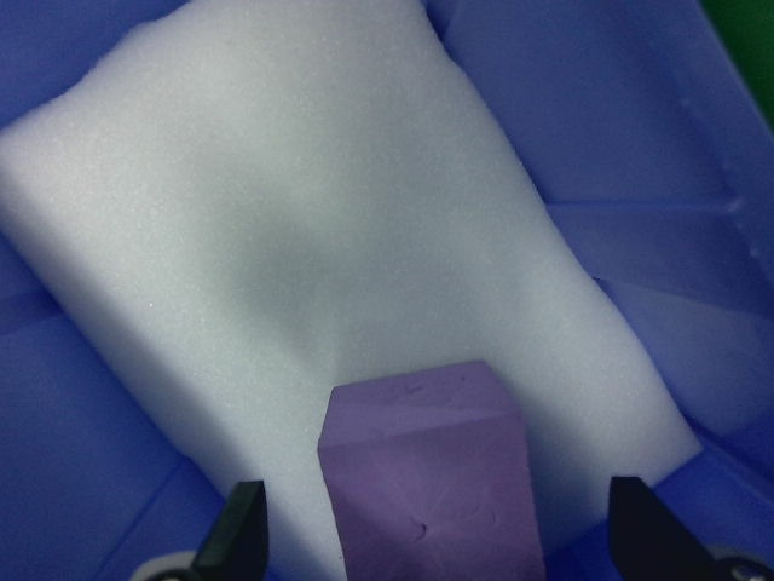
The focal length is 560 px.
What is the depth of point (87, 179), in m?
0.204
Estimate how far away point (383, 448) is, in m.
0.158
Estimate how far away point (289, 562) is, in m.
0.224
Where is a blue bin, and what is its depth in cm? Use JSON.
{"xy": [627, 114], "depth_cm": 12.2}
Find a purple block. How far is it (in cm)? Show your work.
Pixel: (423, 450)
Edge pixels: (330, 495), (528, 467)
Span in the image = √((528 − 330)² + (495 − 467)²) = 200 px
Actual span ≈ 5.6 cm
Depth = focal length × actual span / span in the image = 560 × 5.6 / 200 = 15.7 cm
